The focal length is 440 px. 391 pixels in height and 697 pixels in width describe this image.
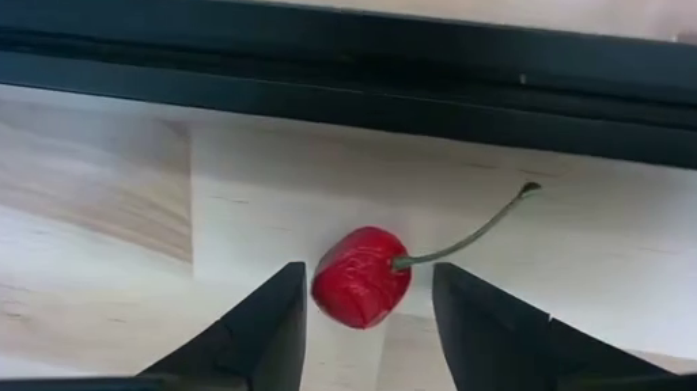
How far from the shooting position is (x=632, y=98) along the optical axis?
78 millimetres

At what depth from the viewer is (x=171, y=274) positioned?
4.93 inches

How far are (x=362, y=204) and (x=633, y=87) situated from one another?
59 mm

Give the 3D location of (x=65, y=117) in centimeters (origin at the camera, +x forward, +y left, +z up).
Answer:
(11.1, 7.2, 2.0)

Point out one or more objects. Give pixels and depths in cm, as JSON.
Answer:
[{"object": "black rail", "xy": [341, 64], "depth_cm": 8.2}, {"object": "red cherry", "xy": [362, 276], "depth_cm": 9.9}]

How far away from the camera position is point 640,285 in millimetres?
107

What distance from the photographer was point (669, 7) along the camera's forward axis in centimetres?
8.3

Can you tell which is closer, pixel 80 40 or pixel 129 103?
pixel 80 40

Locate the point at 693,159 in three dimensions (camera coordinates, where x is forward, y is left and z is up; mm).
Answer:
(79, -60, 6)

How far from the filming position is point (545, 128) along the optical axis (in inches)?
3.13

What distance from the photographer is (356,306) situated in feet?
0.326

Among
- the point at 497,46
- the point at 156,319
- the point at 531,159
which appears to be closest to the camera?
the point at 497,46

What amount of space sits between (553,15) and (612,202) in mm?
44

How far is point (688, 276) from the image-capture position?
105 mm

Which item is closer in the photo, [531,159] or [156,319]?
[531,159]

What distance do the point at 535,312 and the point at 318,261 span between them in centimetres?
5.6

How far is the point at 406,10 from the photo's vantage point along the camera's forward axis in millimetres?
91

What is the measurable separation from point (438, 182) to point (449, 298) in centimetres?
2.6
